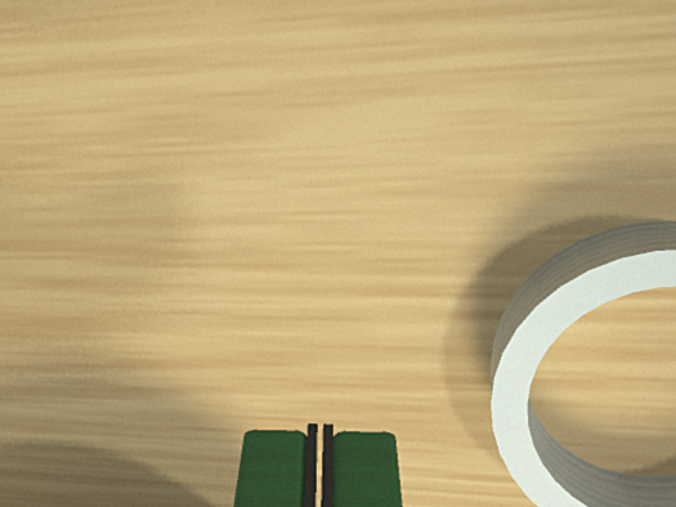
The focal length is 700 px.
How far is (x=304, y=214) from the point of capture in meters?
0.217

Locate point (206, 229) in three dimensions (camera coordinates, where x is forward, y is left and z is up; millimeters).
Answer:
(226, 42, 8)

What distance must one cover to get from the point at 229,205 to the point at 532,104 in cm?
9.6

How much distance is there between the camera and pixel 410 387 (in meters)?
0.231

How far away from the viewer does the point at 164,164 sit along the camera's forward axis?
0.221 metres

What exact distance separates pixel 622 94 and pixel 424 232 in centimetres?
6.7

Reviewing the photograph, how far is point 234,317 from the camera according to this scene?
0.771ft

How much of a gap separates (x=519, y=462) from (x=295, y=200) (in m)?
0.103

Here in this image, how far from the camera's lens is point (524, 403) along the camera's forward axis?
0.198m

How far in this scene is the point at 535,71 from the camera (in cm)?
19.0

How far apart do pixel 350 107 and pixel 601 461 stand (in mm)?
138

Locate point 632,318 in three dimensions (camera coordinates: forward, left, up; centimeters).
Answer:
(20.8, -8.8, -1.9)

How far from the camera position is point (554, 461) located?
214 millimetres

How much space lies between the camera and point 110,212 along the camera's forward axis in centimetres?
23.1

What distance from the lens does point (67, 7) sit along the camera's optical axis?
210mm

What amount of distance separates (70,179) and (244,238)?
0.201ft

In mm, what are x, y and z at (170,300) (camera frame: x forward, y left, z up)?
(238, 57, -16)
